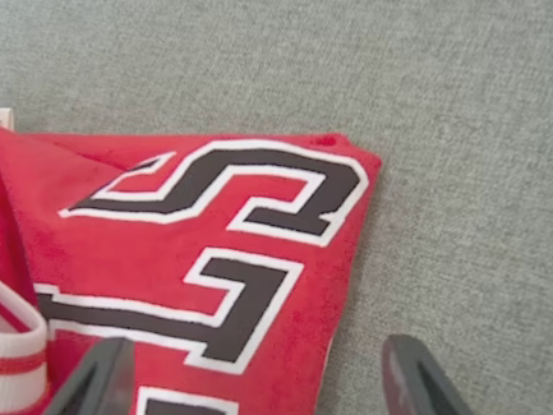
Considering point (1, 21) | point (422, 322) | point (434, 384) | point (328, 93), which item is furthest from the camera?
point (1, 21)

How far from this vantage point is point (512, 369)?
12.2 centimetres

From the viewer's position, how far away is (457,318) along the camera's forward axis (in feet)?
0.43

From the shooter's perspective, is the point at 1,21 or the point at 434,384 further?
the point at 1,21

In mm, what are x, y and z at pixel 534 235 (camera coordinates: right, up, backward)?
(53, -6, -131)

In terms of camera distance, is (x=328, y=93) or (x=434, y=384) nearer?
(x=434, y=384)

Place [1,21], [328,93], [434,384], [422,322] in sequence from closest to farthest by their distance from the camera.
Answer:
1. [434,384]
2. [422,322]
3. [328,93]
4. [1,21]

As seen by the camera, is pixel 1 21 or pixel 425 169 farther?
pixel 1 21

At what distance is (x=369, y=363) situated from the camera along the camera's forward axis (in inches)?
5.34

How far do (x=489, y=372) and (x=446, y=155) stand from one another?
2.00 inches

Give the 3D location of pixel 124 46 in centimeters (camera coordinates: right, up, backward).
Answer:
(-5.2, 5.4, -22.0)

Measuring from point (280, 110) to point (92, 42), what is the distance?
91 millimetres

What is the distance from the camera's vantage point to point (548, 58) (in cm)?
14.6

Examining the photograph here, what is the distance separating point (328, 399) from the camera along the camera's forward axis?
13.7cm

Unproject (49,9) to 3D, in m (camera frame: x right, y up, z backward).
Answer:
(-0.089, 0.076, -0.255)

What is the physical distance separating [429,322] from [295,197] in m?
0.04

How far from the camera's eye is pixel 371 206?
151 mm

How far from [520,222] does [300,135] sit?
5.9 centimetres

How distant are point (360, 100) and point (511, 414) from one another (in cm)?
8.5

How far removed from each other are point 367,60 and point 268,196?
50mm

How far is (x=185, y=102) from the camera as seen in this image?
0.20 meters

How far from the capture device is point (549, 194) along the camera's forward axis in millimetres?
133

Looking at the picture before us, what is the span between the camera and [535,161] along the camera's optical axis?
13.7 cm
